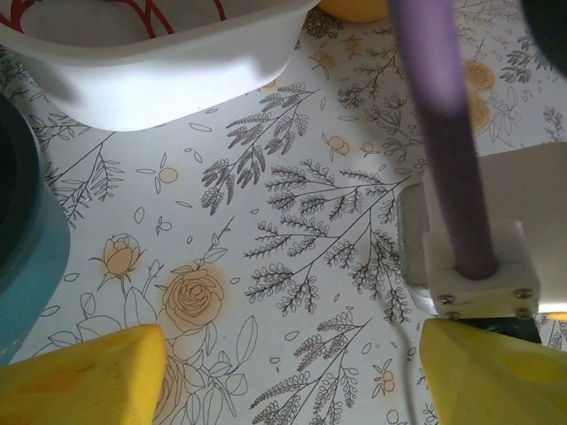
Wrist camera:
### Which way, left or right, should the teal tub seen at x=34, y=229 be pushed, as seen from the camera, to bring it to the middle of the picture?
Right

### Would you be wrong to say the teal tub seen at x=34, y=229 is in neither the centre nor the left of the picture?
Yes

### If this photo were printed on thin paper and viewed from the front, which side would the white plastic tray seen at x=115, y=79 be on, right or left?
Left

